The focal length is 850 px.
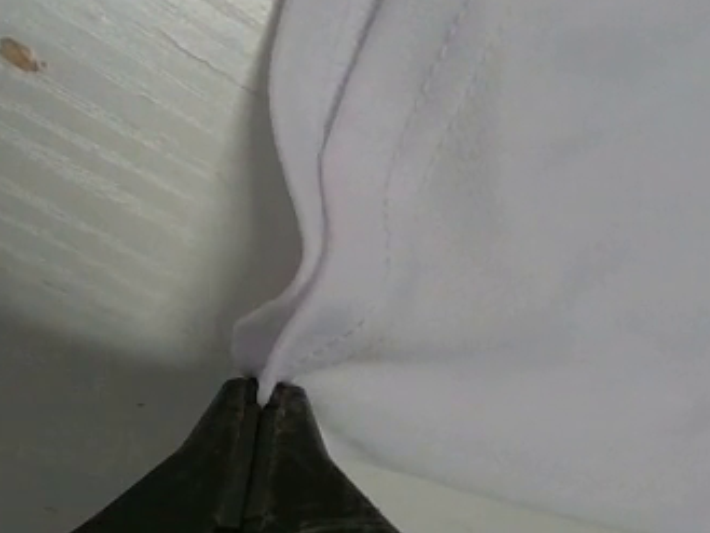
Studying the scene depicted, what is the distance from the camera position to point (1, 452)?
140 millimetres

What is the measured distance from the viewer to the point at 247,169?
0.465 feet

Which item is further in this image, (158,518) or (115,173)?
(115,173)

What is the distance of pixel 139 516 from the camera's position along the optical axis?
0.279 feet

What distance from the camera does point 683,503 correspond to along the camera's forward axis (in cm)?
20.6

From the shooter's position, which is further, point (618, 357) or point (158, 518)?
point (618, 357)

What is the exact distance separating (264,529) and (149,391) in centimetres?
7.1

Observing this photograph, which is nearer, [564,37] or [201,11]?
[201,11]

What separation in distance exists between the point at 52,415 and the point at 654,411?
0.433ft

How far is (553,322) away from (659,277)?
0.089 ft

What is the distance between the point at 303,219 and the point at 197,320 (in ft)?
0.08

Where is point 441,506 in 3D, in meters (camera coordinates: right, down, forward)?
(0.019, 0.052, 0.185)

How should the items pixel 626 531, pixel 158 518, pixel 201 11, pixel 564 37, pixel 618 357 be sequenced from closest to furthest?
1. pixel 158 518
2. pixel 201 11
3. pixel 564 37
4. pixel 618 357
5. pixel 626 531

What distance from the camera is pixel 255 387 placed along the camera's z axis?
0.14 metres

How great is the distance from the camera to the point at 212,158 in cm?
13.9

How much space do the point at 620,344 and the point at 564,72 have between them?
62 millimetres

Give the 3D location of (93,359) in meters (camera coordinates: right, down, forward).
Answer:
(-0.045, 0.016, 0.141)

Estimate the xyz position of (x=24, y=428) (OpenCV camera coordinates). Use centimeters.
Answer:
(-5.7, 2.8, 14.0)

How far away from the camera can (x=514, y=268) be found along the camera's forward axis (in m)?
0.17

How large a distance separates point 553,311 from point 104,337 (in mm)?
89

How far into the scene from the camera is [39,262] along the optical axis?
0.434 ft

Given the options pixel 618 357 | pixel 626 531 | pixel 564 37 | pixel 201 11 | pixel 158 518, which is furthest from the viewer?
pixel 626 531

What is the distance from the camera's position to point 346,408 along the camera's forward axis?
16.1 cm
